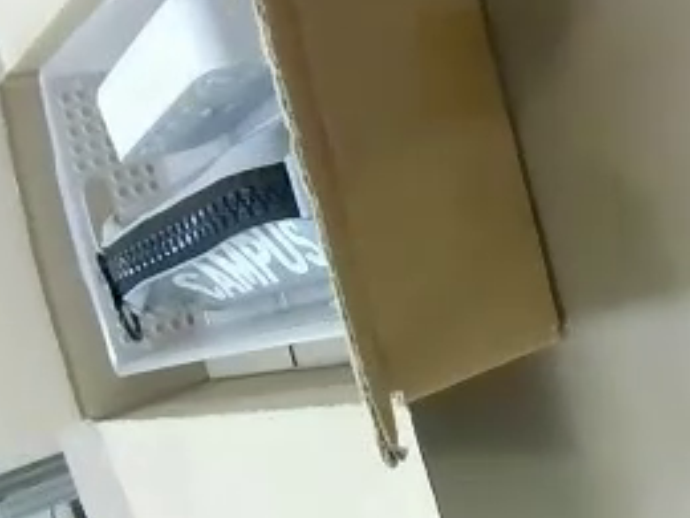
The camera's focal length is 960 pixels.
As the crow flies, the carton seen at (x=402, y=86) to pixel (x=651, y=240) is 120 millimetres.
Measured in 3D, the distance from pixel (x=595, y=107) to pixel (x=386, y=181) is 94 millimetres.
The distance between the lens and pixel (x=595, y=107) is 387 millimetres.
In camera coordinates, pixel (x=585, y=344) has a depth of 419 millimetres.
